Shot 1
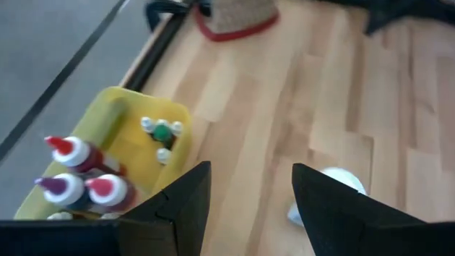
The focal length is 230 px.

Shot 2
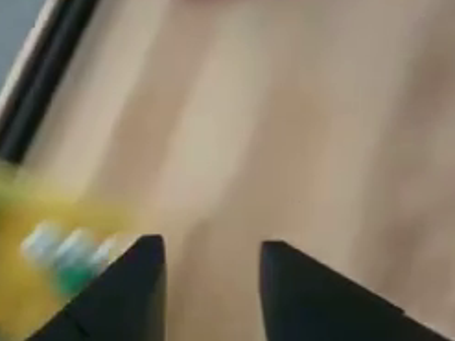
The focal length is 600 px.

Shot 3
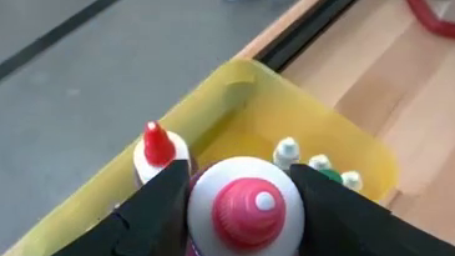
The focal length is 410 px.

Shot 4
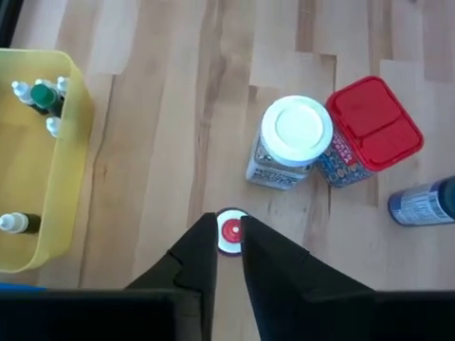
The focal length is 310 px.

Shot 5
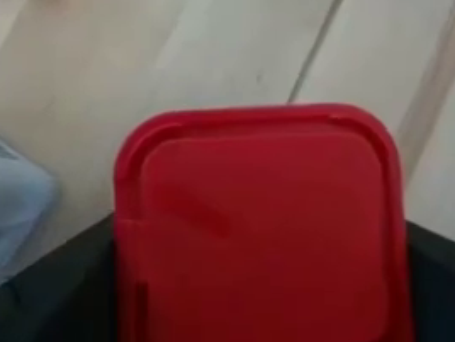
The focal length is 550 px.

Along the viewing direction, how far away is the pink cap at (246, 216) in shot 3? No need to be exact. 8 centimeters.
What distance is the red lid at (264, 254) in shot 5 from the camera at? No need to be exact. 9 centimeters.
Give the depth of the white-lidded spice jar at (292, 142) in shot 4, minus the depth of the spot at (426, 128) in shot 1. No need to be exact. -14 centimeters.
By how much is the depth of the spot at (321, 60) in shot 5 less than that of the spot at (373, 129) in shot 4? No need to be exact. 5 centimeters.
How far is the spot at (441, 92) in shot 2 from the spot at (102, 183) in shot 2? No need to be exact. 21 centimeters.
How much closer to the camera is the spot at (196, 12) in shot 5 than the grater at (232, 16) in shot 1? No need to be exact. 22 centimeters.
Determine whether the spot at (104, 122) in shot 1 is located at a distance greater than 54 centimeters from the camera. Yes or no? No.
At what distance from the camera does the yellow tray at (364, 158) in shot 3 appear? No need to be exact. 25 centimeters.
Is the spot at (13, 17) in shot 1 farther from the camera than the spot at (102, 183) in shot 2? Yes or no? Yes.
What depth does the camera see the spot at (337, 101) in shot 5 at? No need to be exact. 17 centimeters.
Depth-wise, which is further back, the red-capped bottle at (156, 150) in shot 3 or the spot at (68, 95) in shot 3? The spot at (68, 95) in shot 3.
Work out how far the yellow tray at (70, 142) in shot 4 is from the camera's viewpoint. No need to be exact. 26 centimeters.
